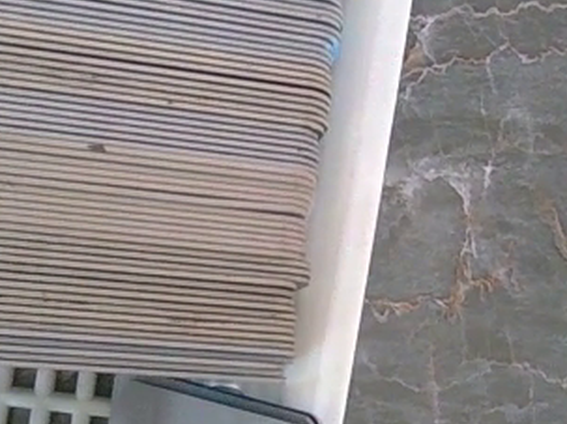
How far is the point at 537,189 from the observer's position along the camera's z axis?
0.508ft

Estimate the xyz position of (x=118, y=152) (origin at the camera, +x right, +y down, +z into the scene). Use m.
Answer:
(-0.019, -0.007, 0.086)

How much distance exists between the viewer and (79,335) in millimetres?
83

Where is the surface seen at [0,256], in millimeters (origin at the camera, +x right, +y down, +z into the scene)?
(-31, 5, 82)

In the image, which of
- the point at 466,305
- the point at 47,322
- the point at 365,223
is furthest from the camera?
the point at 466,305

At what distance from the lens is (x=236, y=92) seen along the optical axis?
0.290 feet

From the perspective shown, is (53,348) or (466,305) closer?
(53,348)

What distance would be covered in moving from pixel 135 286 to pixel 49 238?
1.1 centimetres

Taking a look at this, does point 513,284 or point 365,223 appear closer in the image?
point 365,223

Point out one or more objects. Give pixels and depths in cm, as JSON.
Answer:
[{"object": "long white grid-floored tray", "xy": [365, 137], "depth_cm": 10.6}]

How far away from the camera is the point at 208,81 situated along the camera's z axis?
0.088m

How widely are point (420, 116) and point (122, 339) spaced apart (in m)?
0.089

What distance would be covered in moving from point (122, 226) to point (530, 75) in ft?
0.344

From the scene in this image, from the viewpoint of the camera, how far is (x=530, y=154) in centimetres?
15.5

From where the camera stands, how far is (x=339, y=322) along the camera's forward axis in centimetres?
10.3

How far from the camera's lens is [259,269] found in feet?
0.286

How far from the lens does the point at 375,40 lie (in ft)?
0.347

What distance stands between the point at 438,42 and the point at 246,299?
0.088 m
